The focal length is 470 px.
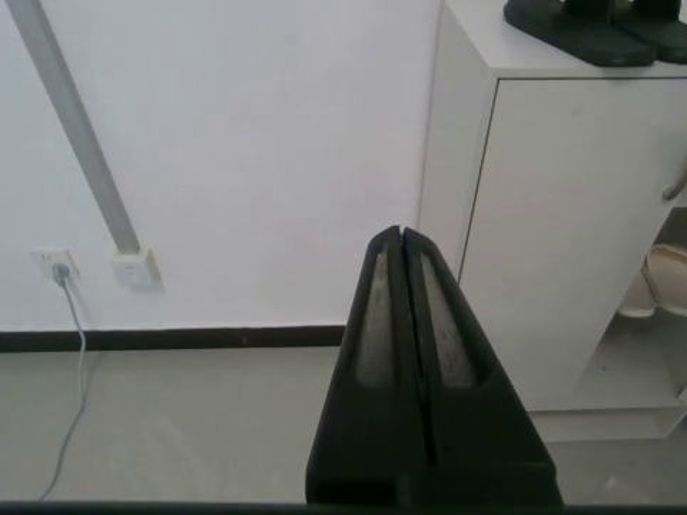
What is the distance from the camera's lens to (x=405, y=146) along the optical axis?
76.5 centimetres

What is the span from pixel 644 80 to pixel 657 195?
14.9 cm

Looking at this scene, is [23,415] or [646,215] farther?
[23,415]

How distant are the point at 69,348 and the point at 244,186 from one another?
0.610 metres

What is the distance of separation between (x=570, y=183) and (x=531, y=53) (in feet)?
0.482

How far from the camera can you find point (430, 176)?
0.725 metres

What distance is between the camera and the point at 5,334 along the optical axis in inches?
40.58

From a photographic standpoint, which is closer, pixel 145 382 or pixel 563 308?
pixel 563 308

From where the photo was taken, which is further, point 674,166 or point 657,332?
point 657,332

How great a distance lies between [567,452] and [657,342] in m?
0.284

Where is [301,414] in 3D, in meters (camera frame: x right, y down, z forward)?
(-0.089, 0.326, 0.963)

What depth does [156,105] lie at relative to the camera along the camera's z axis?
2.365 feet

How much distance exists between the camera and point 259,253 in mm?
906

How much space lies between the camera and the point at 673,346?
83.6cm

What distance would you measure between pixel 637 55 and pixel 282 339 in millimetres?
847

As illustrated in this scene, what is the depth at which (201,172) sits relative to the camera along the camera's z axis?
79.2 cm

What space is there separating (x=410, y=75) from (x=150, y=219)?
51.7 centimetres

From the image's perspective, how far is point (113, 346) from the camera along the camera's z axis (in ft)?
3.476

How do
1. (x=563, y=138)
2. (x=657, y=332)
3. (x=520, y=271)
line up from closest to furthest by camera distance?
(x=563, y=138) → (x=520, y=271) → (x=657, y=332)

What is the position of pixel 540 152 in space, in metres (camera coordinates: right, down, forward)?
(0.202, -0.108, 0.470)

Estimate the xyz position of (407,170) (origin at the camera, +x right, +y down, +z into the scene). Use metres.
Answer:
(0.107, -0.148, 0.792)

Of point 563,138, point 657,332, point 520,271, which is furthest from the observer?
point 657,332

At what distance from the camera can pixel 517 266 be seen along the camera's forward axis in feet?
1.884
